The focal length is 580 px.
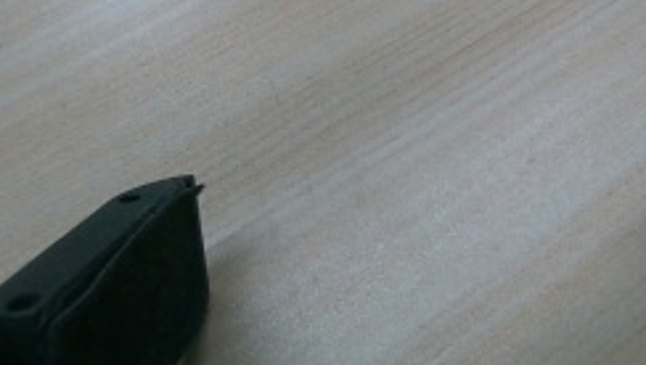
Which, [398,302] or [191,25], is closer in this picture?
[398,302]

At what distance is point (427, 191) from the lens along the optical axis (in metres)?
0.110

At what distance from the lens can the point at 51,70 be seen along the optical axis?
13.5 cm

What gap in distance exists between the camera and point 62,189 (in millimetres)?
121

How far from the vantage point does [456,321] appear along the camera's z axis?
0.098 metres

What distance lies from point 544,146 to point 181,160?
0.073 m

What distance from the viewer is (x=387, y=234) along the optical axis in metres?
0.107

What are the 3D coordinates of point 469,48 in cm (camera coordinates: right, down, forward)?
(3.3, -3.0, 12.4)

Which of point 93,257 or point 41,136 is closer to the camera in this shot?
point 93,257

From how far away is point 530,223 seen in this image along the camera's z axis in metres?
0.104

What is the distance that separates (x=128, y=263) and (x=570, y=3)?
0.362ft

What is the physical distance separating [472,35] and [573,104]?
2.8 centimetres

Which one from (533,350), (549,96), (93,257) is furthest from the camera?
(549,96)

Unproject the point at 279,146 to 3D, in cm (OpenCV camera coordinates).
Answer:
(-0.8, -0.7, 11.9)

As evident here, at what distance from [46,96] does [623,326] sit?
0.124m

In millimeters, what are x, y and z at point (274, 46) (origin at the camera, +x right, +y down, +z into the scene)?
(-11, -31, 131)

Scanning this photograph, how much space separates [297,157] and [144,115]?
3.4 centimetres

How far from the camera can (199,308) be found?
101 mm

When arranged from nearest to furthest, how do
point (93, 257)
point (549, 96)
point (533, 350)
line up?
point (93, 257), point (533, 350), point (549, 96)

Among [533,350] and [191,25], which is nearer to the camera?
[533,350]

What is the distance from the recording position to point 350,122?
0.119m

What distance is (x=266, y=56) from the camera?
129mm

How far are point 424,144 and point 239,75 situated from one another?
4.3cm
